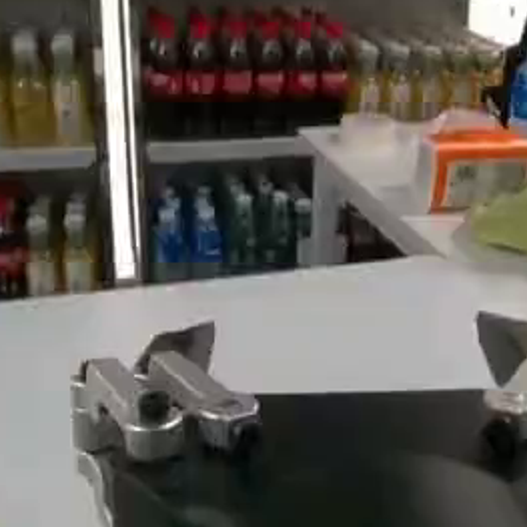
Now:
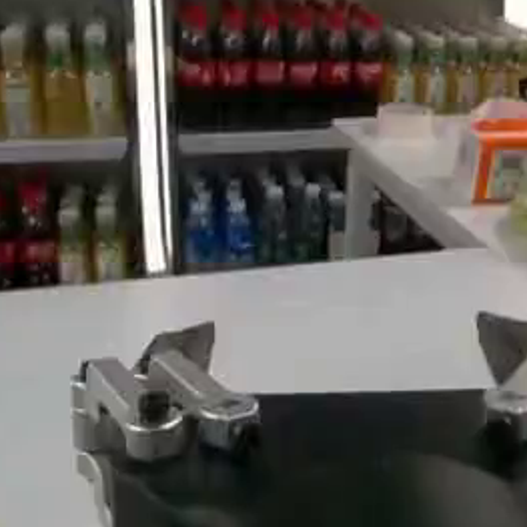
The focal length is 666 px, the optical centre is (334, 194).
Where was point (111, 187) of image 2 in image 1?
[79, 195]
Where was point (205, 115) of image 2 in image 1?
[173, 123]
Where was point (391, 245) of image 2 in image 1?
[358, 250]
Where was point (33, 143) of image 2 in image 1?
[0, 152]
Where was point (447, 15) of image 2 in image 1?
[412, 24]
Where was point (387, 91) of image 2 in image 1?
[353, 99]
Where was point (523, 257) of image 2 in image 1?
[478, 264]
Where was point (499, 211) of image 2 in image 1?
[455, 219]
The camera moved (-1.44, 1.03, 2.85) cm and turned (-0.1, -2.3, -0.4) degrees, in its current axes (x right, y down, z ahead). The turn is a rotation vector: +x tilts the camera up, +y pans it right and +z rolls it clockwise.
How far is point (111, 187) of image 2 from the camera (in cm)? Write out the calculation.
Same point in image 1: (79, 195)
Lens distortion: small
With the camera's turn undone = (79, 195) rotated by (0.1, 2.3, 0.4) degrees = (109, 192)
Shift in y = 192 - 187 = 5 px, too small to triangulate
Estimated depth ~ 143.4 cm
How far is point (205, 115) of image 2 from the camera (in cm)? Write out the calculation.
Same point in image 1: (173, 123)
Lens distortion: small
With the camera's turn undone = (173, 123) rotated by (0.1, 2.3, 0.4) degrees = (202, 121)
Shift in y = 121 - 115 = 6 px, too small to triangulate
Estimated depth ~ 134.3 cm
